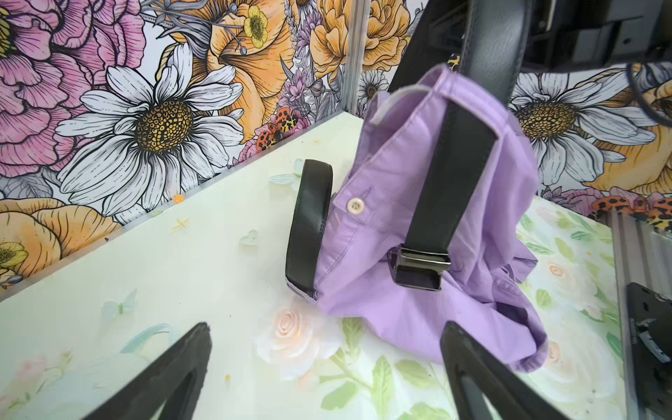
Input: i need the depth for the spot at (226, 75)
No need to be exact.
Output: I'd say 47 cm.
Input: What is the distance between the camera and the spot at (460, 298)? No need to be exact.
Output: Approximately 23 cm.
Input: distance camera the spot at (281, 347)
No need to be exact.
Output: Depth: 31 cm.
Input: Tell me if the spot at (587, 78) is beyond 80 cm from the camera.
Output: No.
